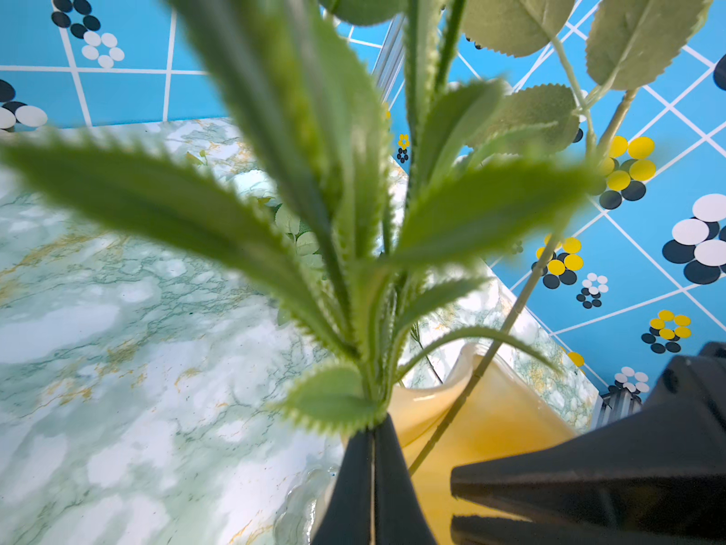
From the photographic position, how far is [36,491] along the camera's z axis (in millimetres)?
226

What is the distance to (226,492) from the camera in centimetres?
26.6

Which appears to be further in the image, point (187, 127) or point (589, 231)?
point (589, 231)

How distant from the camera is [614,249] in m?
0.492

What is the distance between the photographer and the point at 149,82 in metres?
0.395

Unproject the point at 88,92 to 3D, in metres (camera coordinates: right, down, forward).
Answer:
(-0.334, -0.205, 0.363)

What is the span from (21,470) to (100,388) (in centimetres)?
5.9

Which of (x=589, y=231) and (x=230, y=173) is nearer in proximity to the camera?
(x=230, y=173)

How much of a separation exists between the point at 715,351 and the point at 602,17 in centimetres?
12.0

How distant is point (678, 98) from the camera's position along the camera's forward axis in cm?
38.1

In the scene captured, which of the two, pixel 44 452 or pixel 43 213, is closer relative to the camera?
pixel 44 452

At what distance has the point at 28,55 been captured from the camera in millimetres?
310

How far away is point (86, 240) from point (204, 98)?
0.263 m

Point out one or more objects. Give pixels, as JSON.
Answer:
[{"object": "green stem", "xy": [370, 373]}]

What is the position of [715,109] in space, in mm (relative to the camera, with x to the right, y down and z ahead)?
(442, -192, 364)

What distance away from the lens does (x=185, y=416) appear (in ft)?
0.919

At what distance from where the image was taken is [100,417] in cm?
25.8

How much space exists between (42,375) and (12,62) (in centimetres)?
30.1
